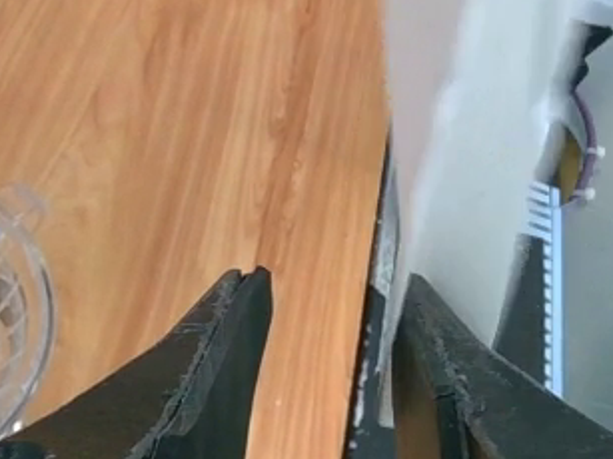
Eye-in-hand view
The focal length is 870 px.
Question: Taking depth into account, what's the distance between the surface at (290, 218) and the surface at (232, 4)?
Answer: around 0.169 metres

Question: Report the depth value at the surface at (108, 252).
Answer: around 0.477 metres

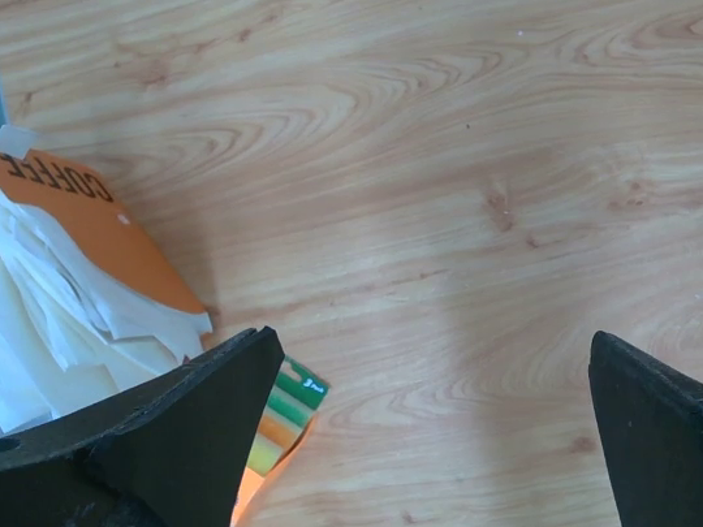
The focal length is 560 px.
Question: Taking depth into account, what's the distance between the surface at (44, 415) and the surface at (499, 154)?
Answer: around 0.297 metres

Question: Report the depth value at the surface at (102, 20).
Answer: around 0.418 metres

